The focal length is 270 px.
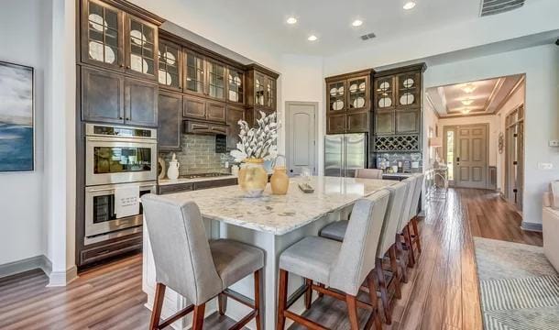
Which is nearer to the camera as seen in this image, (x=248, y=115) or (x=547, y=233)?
(x=547, y=233)

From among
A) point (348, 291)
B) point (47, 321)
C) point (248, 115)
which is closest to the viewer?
point (348, 291)

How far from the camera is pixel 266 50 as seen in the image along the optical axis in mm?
5289

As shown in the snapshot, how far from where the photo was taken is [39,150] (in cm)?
283

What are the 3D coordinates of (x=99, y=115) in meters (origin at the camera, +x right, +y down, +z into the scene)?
(-1.91, -0.53, 2.81)

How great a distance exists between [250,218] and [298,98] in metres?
4.80

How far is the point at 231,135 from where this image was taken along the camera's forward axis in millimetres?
4777

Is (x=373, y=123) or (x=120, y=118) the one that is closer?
(x=120, y=118)

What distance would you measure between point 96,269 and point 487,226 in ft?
18.9

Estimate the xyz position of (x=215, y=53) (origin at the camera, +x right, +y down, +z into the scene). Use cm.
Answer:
(-107, -187, 446)

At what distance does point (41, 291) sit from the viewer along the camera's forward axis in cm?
238

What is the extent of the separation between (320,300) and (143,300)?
1.49 metres

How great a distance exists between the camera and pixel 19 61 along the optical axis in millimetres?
2713

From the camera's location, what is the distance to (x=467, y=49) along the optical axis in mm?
4395

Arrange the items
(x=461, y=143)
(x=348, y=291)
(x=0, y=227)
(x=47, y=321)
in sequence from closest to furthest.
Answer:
(x=348, y=291), (x=47, y=321), (x=0, y=227), (x=461, y=143)

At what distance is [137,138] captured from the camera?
10.3ft

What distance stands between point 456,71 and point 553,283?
3.89 metres

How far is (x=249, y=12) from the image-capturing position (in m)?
4.05

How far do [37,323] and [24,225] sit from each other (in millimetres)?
1334

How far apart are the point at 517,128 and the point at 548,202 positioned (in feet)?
11.5

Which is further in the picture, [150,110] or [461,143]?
[461,143]

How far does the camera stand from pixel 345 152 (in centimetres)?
563

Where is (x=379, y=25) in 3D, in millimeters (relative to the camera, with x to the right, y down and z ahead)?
(1666, -2320, 4402)
